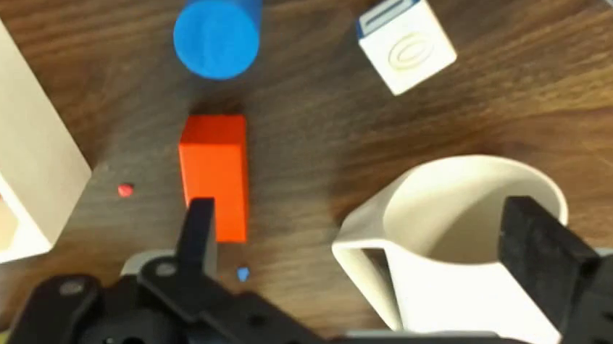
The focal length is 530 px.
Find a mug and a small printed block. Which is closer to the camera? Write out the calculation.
Mug: at (451, 194), depth ~ 26.4 cm
Small printed block: at (403, 40), depth ~ 21.2 cm
Compare the depths: 21.2 < 26.4
Answer: small printed block
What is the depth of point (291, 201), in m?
0.293
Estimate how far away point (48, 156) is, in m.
0.252
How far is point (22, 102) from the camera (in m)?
0.243
